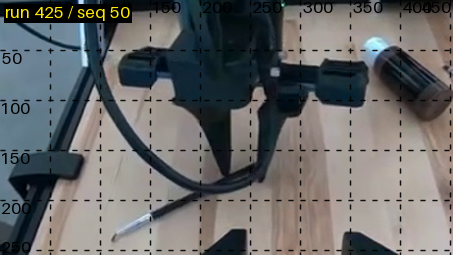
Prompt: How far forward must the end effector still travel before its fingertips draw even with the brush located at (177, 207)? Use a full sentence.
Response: The fingertips would draw even with the brush located at (177, 207) after a forward move of 0.221 m.

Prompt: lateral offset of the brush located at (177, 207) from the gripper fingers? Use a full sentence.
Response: The arm's lateral step to align the jaws with the brush located at (177, 207) is 0.073 m left.

